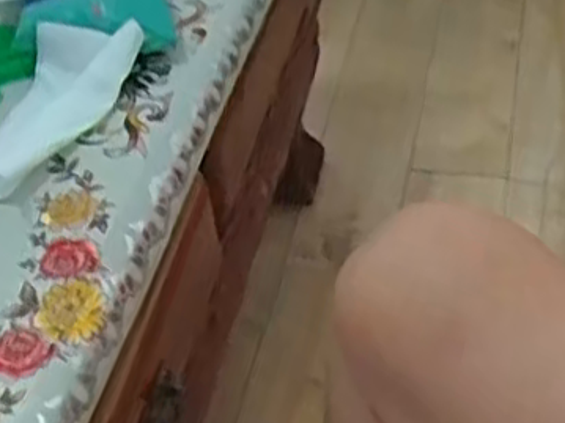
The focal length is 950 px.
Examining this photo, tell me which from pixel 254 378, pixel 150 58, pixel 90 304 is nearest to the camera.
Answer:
pixel 90 304

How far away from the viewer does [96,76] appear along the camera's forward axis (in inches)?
24.75

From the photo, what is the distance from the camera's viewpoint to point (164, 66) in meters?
0.657

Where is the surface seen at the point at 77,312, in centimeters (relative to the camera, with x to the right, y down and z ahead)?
(-11.2, 5.5, 52.4)

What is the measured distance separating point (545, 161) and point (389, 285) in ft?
2.518

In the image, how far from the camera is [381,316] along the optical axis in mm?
457

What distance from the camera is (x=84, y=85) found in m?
0.628

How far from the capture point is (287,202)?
113.6cm

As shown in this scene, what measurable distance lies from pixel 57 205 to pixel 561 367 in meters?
0.309

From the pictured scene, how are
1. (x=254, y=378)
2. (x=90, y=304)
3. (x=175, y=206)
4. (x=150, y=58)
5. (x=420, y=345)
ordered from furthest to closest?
(x=254, y=378) > (x=150, y=58) > (x=175, y=206) > (x=90, y=304) > (x=420, y=345)

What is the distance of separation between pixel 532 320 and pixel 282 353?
0.673 m

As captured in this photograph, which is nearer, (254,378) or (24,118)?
(24,118)

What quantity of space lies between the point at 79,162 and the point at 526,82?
30.86 inches

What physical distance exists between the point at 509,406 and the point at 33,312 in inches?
10.15

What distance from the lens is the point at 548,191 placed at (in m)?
1.156

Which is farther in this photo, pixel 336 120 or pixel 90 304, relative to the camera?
pixel 336 120

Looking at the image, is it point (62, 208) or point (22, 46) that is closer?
point (62, 208)

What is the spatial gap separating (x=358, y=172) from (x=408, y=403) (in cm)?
70.2

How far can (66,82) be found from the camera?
632 millimetres

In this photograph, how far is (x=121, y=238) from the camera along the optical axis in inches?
22.15

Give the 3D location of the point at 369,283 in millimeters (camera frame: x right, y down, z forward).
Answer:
(42, 35, 464)

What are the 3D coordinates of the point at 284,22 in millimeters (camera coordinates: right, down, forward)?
(2, -183, 926)

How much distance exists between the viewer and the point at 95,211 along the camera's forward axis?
22.51 inches
